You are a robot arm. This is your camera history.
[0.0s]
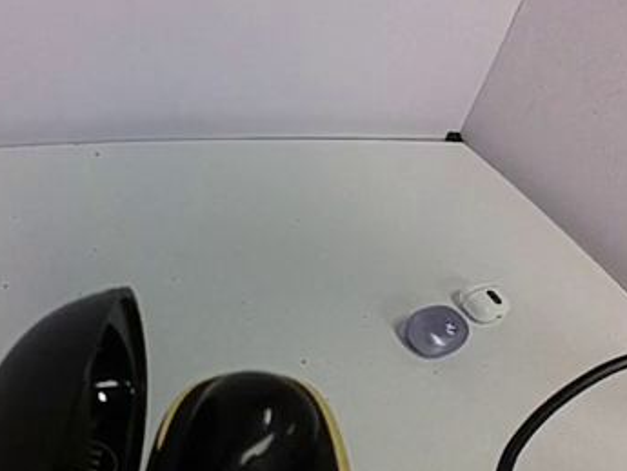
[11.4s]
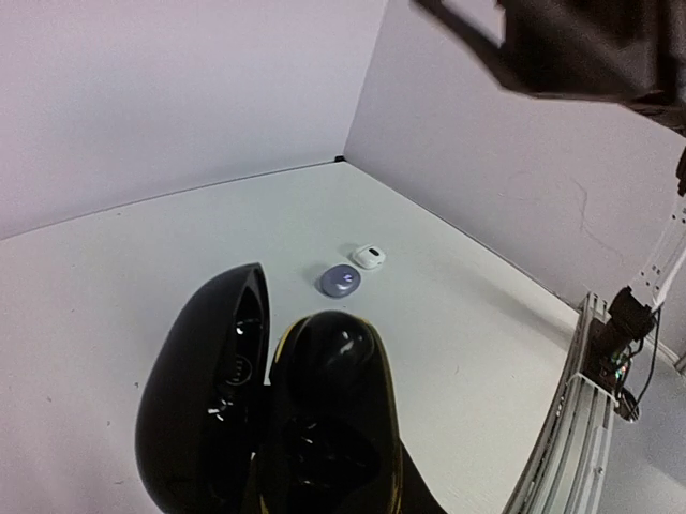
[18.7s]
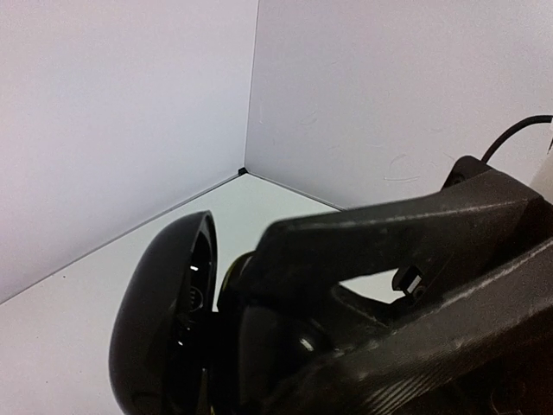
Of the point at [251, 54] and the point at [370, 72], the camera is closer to the point at [370, 72].
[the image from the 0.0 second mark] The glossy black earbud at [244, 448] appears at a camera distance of 6.9 cm.
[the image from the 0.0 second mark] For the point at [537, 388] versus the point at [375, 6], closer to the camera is the point at [537, 388].
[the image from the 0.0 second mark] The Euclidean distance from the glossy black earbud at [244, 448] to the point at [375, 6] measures 77.5 cm.
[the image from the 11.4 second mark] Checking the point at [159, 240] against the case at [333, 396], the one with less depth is the case at [333, 396].
